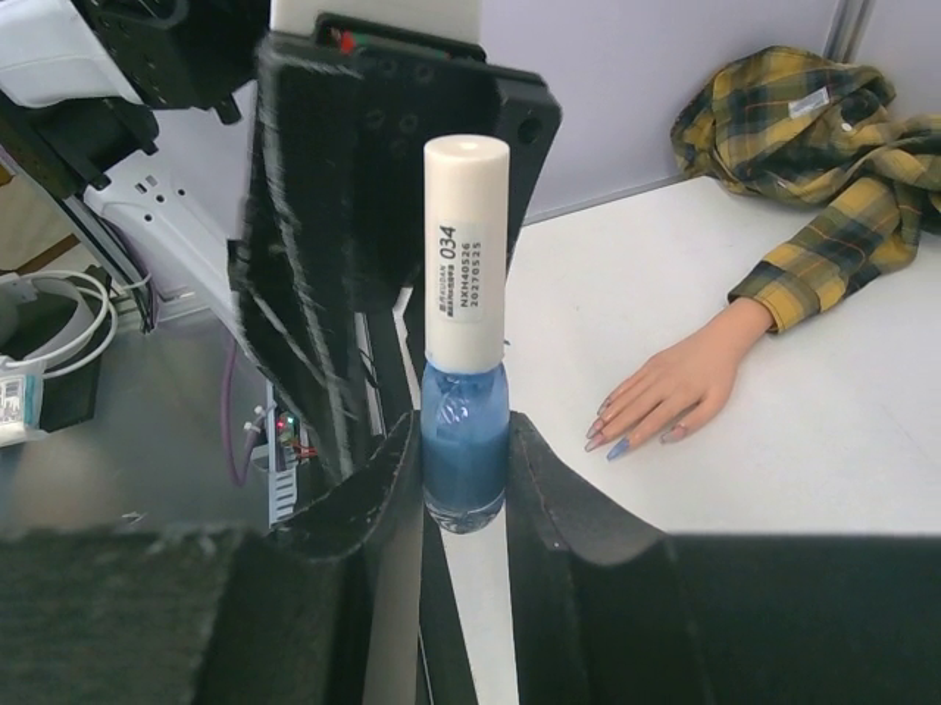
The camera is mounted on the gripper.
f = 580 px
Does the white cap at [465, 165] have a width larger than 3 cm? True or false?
false
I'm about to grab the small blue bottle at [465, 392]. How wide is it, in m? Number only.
0.016
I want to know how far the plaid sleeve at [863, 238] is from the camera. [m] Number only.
0.638
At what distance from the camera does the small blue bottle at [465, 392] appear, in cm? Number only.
11.9
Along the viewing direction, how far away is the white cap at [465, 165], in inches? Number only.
3.9
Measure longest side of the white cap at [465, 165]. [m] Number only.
0.045
